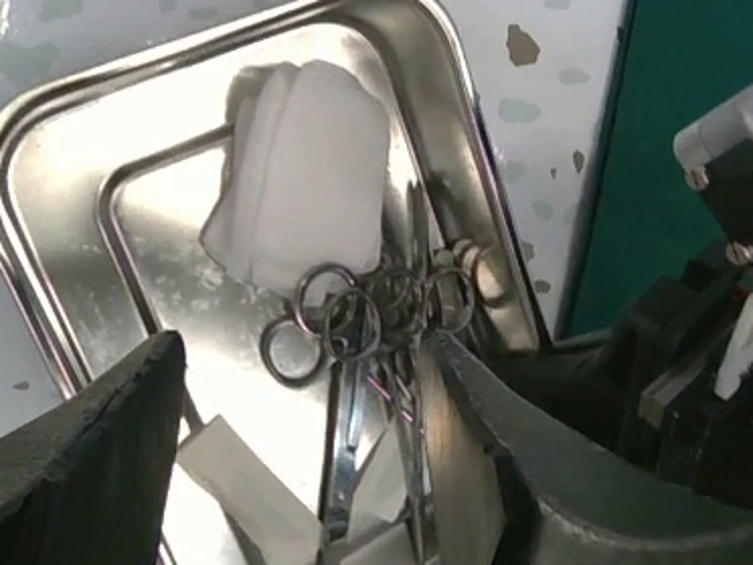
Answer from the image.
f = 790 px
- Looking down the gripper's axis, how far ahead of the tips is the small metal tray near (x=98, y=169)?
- ~11.3 centimeters
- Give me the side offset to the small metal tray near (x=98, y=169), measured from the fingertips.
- Left by 7.8 centimeters
